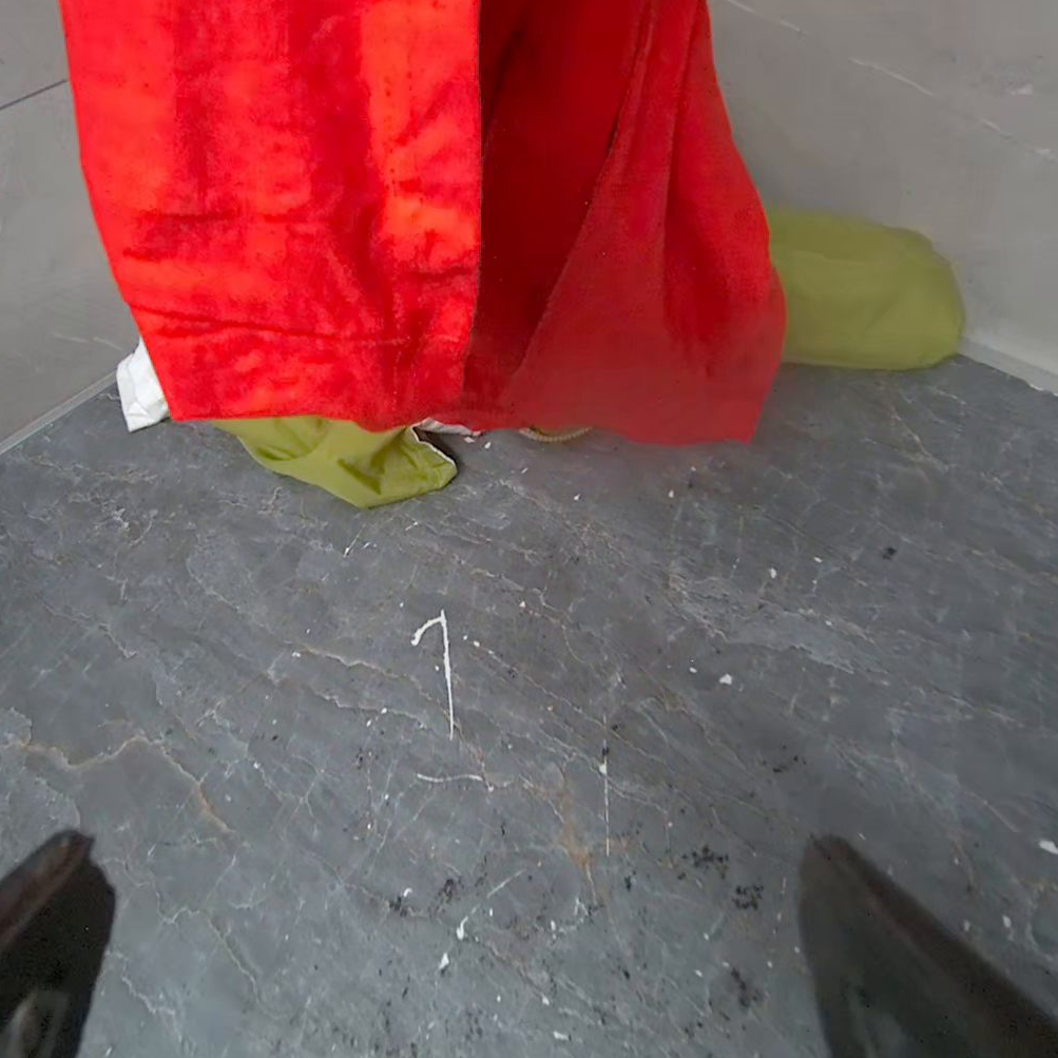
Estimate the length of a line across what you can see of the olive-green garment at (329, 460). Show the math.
True size ≈ 14.7 cm
Opposite edges: (248, 451), (452, 475)
Size in pixels = √((452 − 248)² + (475 − 451)²) = 205 px
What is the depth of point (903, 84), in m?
0.457
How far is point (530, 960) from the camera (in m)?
0.302
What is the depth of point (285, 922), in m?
0.323
